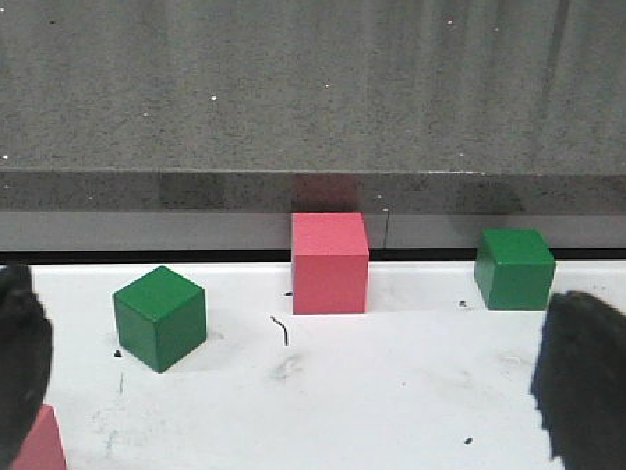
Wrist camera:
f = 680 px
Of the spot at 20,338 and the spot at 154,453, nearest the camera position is the spot at 20,338.
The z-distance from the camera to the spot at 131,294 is 50.3 centimeters.
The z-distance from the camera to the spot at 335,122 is 64.8 centimeters.
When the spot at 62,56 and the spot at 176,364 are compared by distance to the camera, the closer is the spot at 176,364.
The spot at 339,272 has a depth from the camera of 54.0 centimeters.
